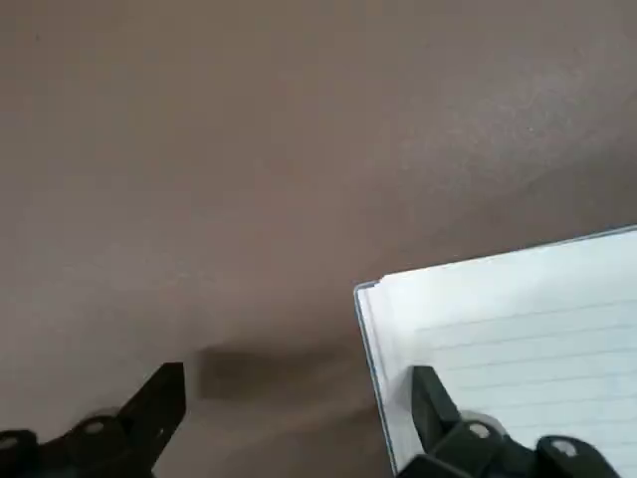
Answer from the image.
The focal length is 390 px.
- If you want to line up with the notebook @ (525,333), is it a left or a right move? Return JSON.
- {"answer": "right"}
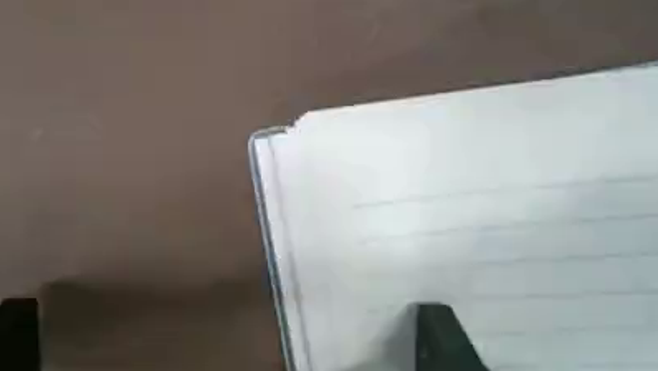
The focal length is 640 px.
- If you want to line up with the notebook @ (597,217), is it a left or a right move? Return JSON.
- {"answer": "right"}
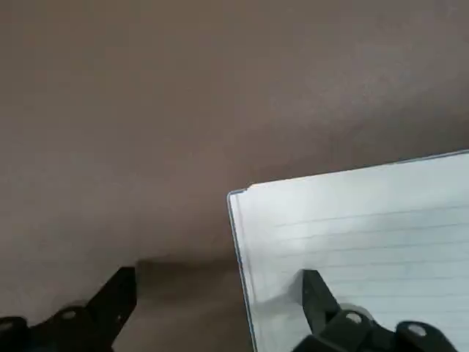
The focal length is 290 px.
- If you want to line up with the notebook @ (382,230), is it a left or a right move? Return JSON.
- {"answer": "right"}
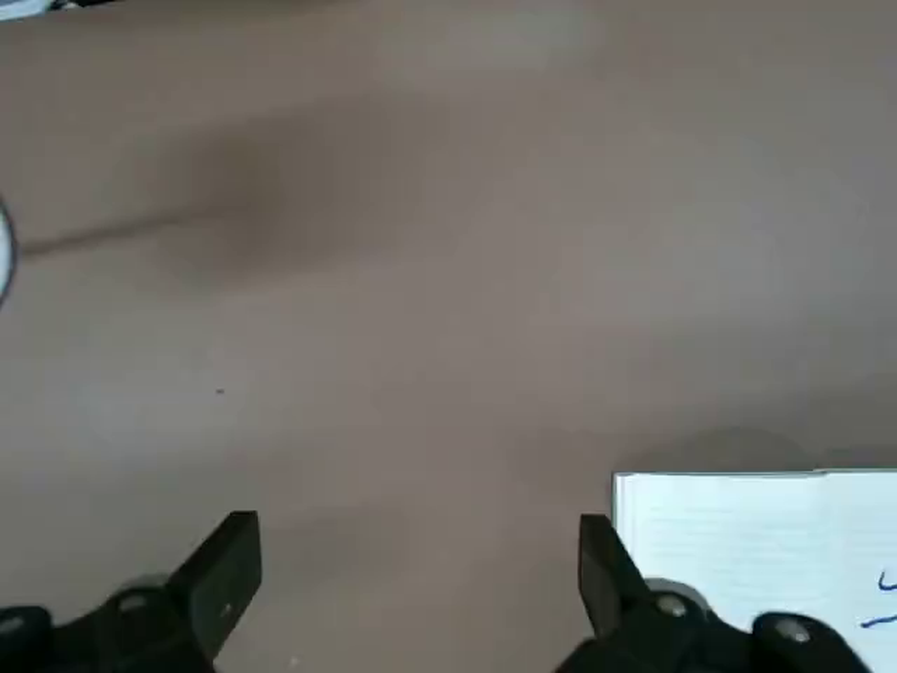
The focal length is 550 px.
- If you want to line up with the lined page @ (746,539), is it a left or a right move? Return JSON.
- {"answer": "right"}
